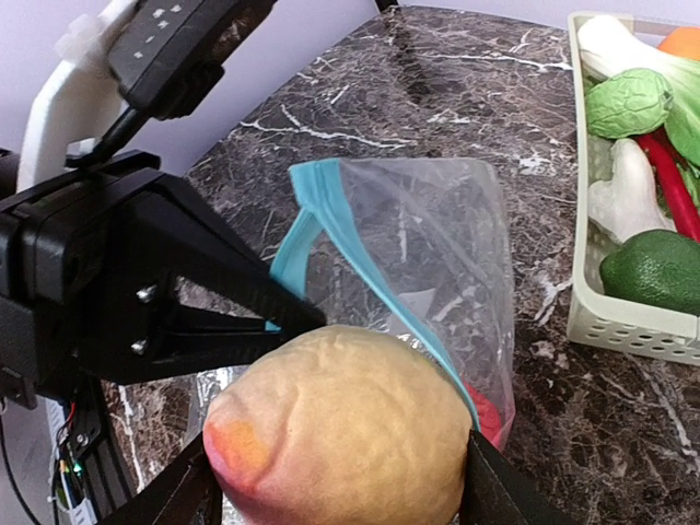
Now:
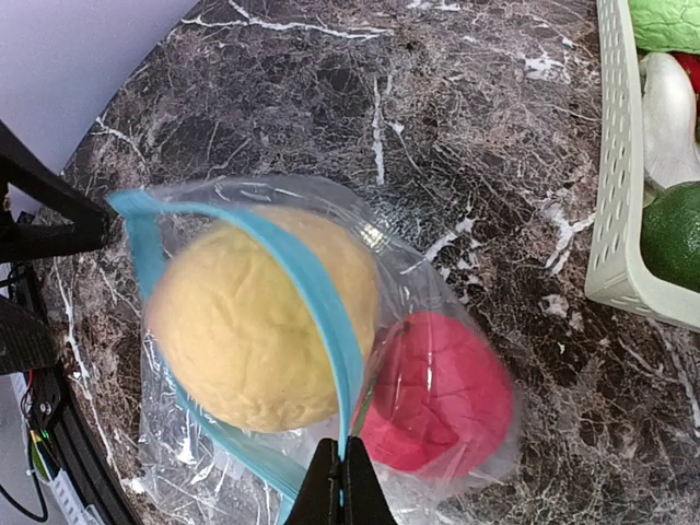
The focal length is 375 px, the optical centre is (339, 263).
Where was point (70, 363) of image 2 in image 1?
[114, 403]
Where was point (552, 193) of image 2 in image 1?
[539, 262]
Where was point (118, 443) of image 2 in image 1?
[152, 474]
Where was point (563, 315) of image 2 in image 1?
[551, 356]
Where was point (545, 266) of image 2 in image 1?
[534, 319]
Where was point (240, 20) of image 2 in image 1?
[292, 127]
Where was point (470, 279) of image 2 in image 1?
[474, 332]
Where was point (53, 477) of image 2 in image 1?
[74, 505]
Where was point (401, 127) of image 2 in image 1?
[421, 218]
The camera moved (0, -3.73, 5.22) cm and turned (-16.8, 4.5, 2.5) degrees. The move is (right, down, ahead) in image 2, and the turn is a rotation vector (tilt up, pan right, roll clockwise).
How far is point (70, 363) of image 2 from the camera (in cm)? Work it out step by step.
Same point in image 1: (114, 403)
Lens distortion: too large to triangulate
Estimated depth ≈ 29.4 cm
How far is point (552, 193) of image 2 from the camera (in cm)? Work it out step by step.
Same point in image 1: (539, 262)
Lens distortion: too large to triangulate
Estimated depth ≈ 18.7 cm
